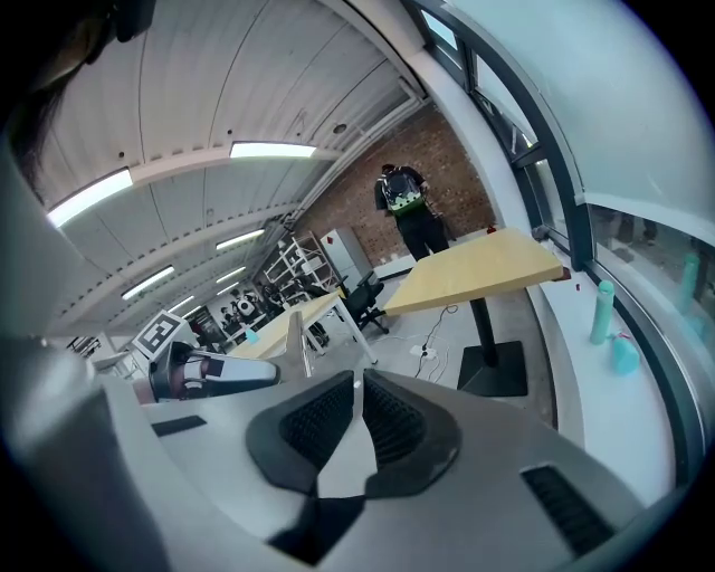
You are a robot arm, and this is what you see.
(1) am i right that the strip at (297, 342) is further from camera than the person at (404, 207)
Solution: nope
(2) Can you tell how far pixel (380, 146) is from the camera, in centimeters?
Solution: 231.9 cm
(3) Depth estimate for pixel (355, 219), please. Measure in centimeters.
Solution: 324.8 cm
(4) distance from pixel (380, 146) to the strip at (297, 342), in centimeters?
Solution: 321.6 cm
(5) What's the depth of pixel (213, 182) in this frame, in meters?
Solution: 1.909 m
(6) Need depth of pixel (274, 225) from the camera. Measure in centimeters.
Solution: 429.6 cm
